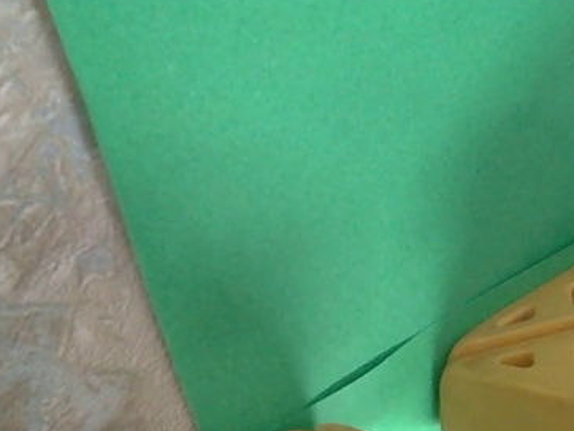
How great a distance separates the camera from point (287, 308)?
86 millimetres

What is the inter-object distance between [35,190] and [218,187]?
21 millimetres

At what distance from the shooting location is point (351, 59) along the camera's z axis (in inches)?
3.22

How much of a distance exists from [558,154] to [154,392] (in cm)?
7.8

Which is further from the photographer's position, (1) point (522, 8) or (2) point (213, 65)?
(1) point (522, 8)

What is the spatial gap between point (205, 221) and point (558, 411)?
0.174ft

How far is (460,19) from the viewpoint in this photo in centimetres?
8.9

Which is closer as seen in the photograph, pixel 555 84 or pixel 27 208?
pixel 27 208

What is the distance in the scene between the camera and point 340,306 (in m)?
0.091

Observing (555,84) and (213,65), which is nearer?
(213,65)

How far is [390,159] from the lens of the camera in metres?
0.089

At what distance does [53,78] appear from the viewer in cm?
6.6

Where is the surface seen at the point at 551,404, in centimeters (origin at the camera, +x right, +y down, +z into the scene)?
(3.6, 2.6, 8.2)

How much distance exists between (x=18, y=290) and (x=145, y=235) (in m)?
0.015

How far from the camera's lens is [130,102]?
69mm

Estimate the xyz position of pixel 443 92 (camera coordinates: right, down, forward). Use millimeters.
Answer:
(23, -18, 91)

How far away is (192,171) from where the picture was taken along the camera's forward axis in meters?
0.074

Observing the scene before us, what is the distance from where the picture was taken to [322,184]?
0.084m

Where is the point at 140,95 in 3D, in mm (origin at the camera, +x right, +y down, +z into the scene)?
(-16, -13, 69)

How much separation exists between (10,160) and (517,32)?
7.5cm
